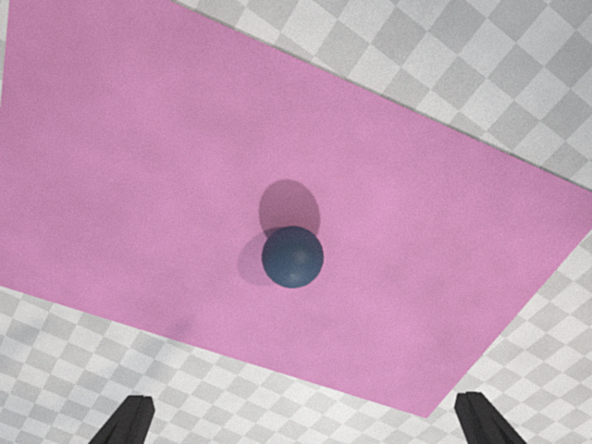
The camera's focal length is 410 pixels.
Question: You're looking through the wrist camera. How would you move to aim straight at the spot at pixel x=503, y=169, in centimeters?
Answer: 12 right, 0 up

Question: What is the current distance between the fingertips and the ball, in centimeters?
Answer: 12

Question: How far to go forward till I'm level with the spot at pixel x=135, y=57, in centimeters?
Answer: 15

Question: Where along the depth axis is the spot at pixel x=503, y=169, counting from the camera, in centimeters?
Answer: 24

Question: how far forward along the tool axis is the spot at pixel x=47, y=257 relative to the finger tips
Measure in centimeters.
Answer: 15

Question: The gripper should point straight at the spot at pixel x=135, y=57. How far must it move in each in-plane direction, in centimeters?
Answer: 8 left, 6 up

